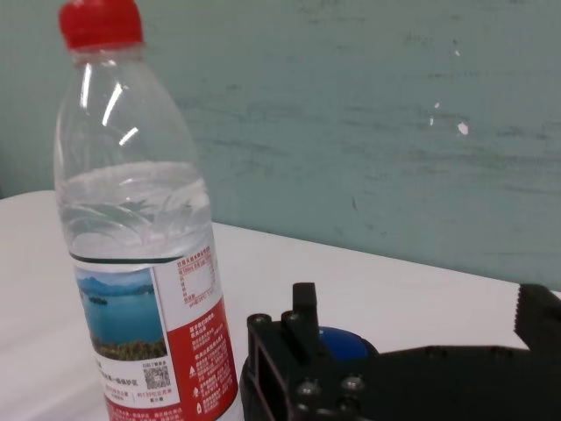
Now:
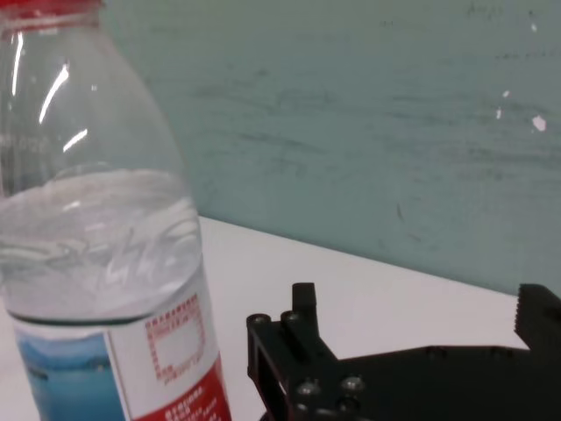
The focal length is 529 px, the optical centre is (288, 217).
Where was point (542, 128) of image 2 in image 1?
[465, 132]
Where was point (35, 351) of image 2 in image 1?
[97, 282]
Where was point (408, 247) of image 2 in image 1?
[362, 234]
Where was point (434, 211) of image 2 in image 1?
[383, 203]
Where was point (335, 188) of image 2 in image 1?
[299, 185]
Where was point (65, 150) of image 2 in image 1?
[121, 143]
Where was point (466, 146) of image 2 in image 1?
[407, 148]
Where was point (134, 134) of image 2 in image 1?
[167, 133]
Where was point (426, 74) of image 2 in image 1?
[373, 89]
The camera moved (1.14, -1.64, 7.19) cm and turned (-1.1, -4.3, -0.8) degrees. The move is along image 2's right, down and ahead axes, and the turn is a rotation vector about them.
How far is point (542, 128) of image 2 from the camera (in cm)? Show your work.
Match in image 1: (465, 132)
Lens distortion: small
Corrected for the turn = (465, 132) rotated by (1.1, 4.3, 0.8) degrees = (512, 122)
Disparity in x = 512 - 542 = -30 px
Pixels from centre = 512 - 288 = 224 px
Depth = (focal length * move right - pixels from centre * move ahead) / disparity = (529 * 1.14 - 224 * 7.19) / (-30) = (603.06 - 1610.56) / (-30) = -1007.5 / (-30) = 33.6 cm
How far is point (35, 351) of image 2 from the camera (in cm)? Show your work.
Match in image 1: (97, 282)
Lens distortion: small
Corrected for the turn = (97, 282) rotated by (1.1, 4.3, 0.8) degrees = (140, 268)
Disparity in x = 140 - 35 = 105 px
Pixels from centre = 140 - 288 = -148 px
Depth = (focal length * move right - pixels from centre * move ahead) / disparity = (529 * 1.14 - (-148) * 7.19) / 105 = (603.06 - (-1064.12)) / 105 = 1667.18 / 105 = 15.9 cm
